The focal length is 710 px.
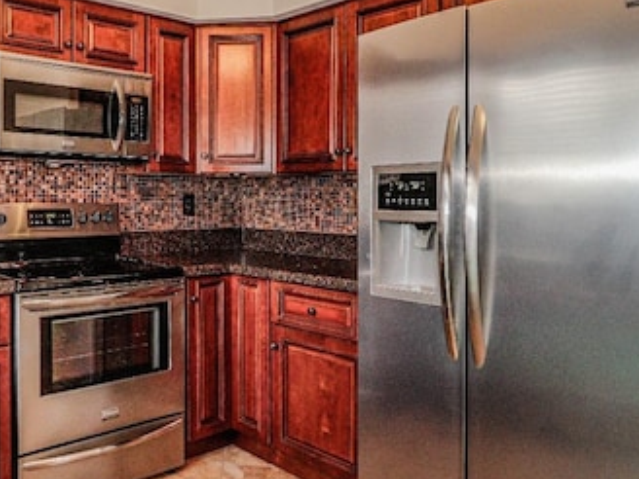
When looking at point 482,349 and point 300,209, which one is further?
point 300,209

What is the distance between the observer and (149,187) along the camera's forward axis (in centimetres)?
356

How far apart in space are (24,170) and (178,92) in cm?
81

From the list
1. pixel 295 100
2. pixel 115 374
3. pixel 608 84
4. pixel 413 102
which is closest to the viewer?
pixel 608 84

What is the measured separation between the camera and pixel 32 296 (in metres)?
2.44

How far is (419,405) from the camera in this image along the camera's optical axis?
7.02ft

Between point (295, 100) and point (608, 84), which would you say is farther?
point (295, 100)

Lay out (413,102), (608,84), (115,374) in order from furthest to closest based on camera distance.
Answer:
(115,374)
(413,102)
(608,84)

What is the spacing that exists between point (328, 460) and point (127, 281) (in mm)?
1065

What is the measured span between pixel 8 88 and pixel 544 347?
2.12 metres

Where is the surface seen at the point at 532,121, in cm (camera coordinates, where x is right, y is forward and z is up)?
(53, 188, 29)

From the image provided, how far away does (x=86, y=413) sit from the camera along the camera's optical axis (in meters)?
2.62

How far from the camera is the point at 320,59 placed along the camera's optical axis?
3.24 meters

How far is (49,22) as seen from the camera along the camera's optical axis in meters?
2.87

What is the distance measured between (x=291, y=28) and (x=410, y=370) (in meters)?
1.88

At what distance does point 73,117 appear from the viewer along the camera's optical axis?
2.87 meters

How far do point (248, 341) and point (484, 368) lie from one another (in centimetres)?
137

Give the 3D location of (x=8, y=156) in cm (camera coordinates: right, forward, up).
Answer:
(-130, 285, 35)

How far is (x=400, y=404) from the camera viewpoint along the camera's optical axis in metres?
2.19

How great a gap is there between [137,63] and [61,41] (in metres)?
0.38

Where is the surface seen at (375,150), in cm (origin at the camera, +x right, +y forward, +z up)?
(16, 225, 27)

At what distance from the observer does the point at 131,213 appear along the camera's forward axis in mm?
3478

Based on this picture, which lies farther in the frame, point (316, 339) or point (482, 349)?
point (316, 339)
